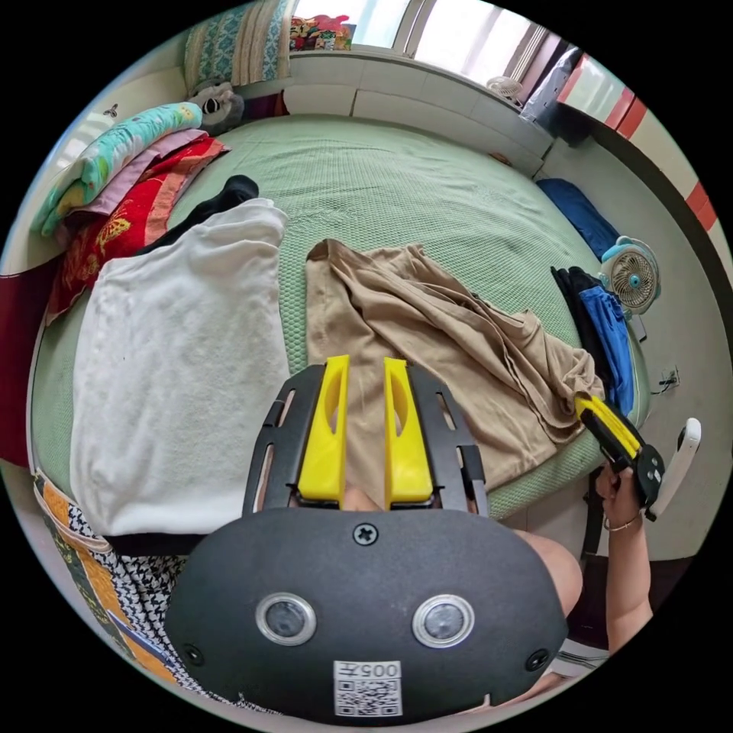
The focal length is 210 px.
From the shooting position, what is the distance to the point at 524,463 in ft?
0.827

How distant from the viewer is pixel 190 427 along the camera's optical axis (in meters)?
0.151

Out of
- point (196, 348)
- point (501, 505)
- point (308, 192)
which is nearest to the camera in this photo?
point (196, 348)

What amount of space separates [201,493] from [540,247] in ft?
2.889

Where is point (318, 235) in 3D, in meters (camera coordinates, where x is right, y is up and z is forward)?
(-0.085, 0.221, 0.301)

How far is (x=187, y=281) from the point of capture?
0.522 feet

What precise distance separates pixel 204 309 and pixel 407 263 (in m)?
0.284

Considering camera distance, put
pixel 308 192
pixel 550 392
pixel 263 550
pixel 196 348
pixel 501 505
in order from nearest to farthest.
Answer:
pixel 263 550 → pixel 196 348 → pixel 501 505 → pixel 550 392 → pixel 308 192

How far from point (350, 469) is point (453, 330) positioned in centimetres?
22.1

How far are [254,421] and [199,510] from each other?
0.112 meters

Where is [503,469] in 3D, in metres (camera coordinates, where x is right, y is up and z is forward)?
(0.188, -0.138, 0.249)

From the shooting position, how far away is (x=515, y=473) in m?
0.247

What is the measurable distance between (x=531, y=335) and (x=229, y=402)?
1.402ft

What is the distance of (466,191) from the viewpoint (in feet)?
1.566

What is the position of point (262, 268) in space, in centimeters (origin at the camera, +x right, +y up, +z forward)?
(-9.5, 9.1, 16.1)

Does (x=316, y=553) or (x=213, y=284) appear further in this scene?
(x=213, y=284)

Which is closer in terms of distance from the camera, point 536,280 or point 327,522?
point 327,522

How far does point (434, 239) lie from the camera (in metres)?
0.347

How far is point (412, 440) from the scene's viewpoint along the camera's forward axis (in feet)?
0.259

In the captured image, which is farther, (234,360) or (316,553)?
(234,360)

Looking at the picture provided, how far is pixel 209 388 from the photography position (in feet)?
0.531

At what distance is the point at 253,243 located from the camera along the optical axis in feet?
0.504

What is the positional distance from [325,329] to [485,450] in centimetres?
26.3
